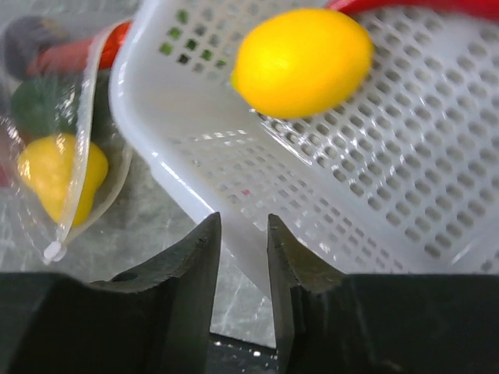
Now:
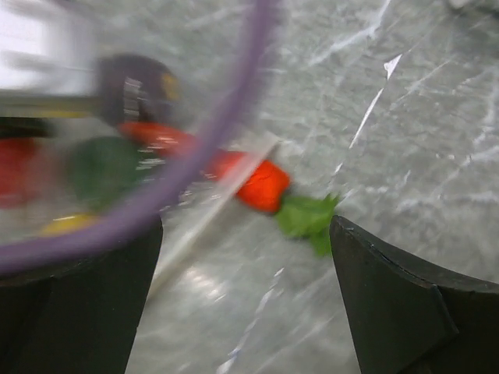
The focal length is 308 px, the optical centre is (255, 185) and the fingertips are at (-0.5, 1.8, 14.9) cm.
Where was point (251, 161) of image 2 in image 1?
[104, 32]
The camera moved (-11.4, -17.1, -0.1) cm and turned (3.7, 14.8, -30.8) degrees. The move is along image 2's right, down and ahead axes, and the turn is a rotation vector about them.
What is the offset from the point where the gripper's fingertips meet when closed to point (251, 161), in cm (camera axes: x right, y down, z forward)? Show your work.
Same point in image 1: (104, 32)
Lens distortion: small
With the camera's turn undone = (104, 32) rotated by (-3.7, -14.8, 30.8) degrees = (115, -45)
Parallax in y = -45 − 161 = -206 px
Pixels from centre = -45 − 185 = -230 px
Depth = (focal length × move down − pixels from centre × move ahead) ÷ parallax = (308 × (-17.1) − (-230) × (-0.1)) ÷ (-206) = (-5266.8 − 23) ÷ (-206) = -5289.8 ÷ (-206) = 25.7 cm
Right of the camera = (x − centre x) × depth ÷ focal length = (251 − 255) × 25.7 ÷ 308 = -0.3 cm
Down from the camera = (y − centre y) × depth ÷ focal length = (161 − 185) × 25.7 ÷ 308 = -2.0 cm
Offset = (right, down, depth) − fingertips = (-0.3, -2.0, 25.7) − (-0.5, 1.8, 14.9) = (0.2, -3.8, 10.8) cm
Between the fingers? no
